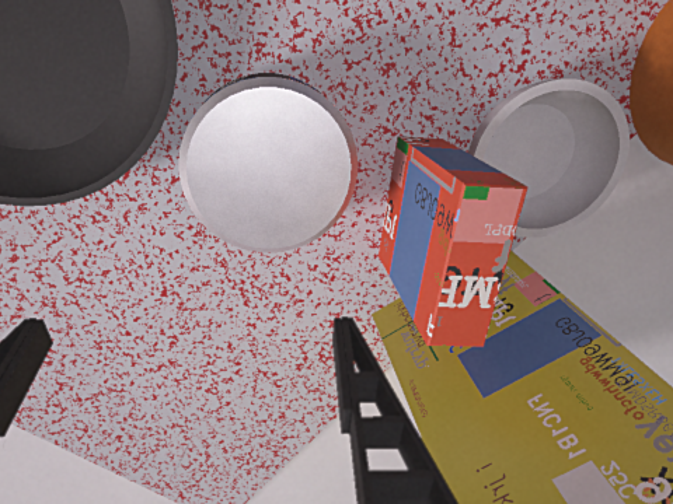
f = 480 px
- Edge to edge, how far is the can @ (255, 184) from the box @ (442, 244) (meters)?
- 0.025 m.
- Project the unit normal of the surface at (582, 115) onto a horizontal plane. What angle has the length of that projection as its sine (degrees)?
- 58°.
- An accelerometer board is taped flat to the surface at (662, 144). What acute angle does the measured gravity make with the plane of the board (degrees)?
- 0°.
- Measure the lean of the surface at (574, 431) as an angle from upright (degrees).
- 0°.
